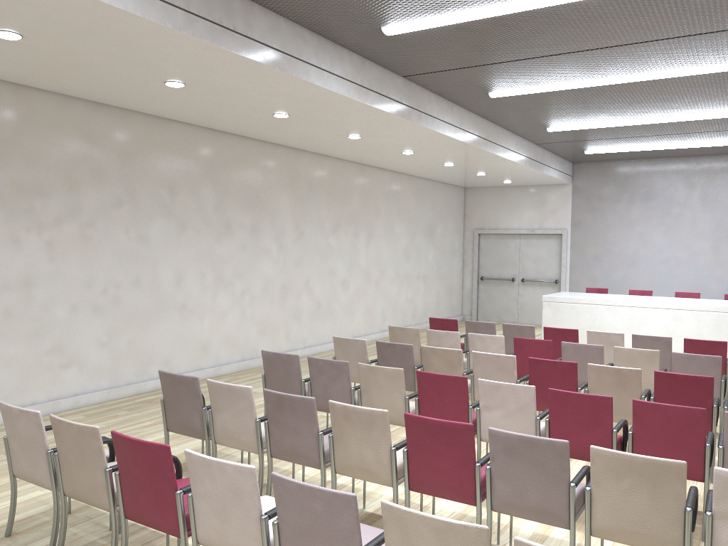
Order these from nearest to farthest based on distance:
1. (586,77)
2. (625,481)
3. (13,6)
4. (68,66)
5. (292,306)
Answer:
(625,481)
(13,6)
(68,66)
(586,77)
(292,306)

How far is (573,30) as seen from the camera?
238 inches

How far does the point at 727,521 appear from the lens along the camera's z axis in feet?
9.75

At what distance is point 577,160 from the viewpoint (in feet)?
48.1

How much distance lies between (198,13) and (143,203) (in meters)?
3.50

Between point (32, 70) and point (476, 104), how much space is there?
5823mm

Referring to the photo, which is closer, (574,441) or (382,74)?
(574,441)

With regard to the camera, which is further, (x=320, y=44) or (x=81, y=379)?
(x=81, y=379)

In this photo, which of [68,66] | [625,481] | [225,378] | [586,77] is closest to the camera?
[625,481]

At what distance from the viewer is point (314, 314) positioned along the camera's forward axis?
36.4 feet

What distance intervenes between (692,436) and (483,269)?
40.8 feet

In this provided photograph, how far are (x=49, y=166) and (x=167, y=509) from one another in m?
4.95

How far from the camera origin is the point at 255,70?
583cm

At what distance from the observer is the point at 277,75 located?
596 centimetres

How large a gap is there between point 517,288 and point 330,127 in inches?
352

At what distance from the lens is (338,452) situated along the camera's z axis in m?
4.15

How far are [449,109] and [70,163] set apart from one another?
5049 mm

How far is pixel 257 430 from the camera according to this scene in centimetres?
450

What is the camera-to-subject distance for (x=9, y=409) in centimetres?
384

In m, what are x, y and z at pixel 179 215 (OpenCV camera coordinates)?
(-2.46, -0.78, 8.41)

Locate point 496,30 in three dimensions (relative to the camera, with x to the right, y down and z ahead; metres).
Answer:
(1.28, -2.35, 6.08)

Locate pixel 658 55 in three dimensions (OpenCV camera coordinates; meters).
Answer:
(3.15, -2.34, 6.75)

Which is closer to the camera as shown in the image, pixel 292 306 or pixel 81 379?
pixel 81 379
